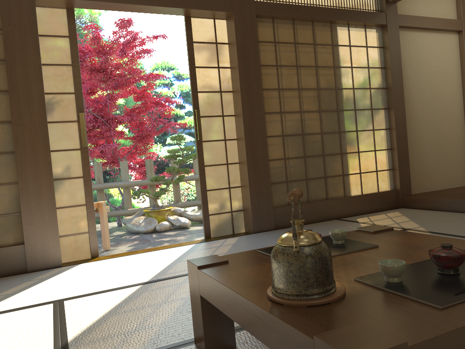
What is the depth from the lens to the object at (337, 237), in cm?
171.9
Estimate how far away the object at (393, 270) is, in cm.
116.8
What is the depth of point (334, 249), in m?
1.663
